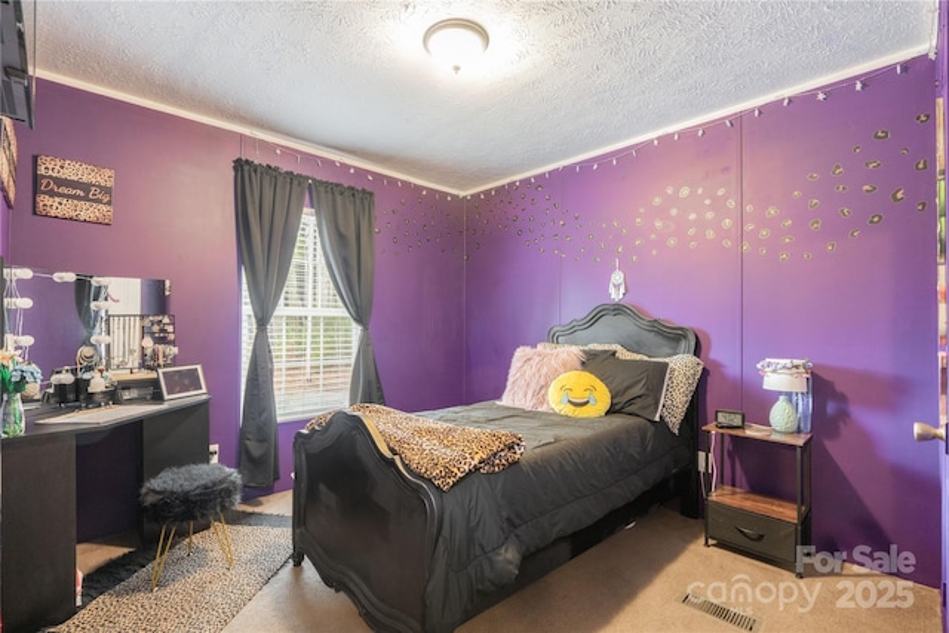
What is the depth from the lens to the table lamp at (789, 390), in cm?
245.1
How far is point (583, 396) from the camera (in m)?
2.783
